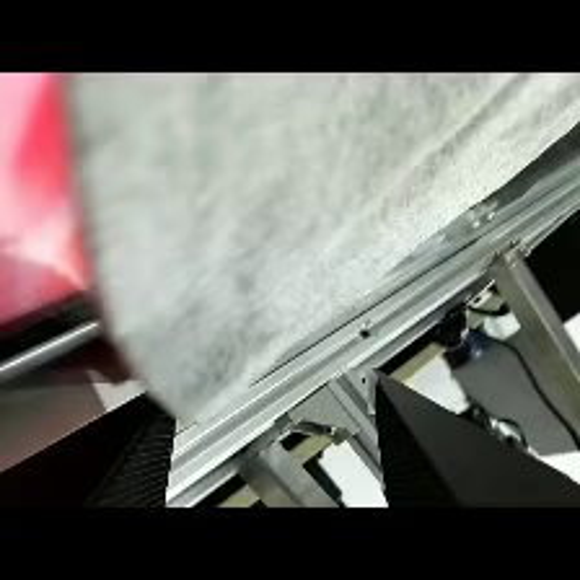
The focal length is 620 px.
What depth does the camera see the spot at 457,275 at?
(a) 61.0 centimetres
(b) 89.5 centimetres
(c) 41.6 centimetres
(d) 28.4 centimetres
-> c
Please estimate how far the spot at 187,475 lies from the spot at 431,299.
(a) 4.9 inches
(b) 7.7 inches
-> b
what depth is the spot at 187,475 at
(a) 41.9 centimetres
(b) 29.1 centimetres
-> b
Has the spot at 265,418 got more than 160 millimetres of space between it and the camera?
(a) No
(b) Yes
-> b
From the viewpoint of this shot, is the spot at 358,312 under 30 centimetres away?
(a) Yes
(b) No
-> b
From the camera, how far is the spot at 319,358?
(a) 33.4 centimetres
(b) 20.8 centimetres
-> a
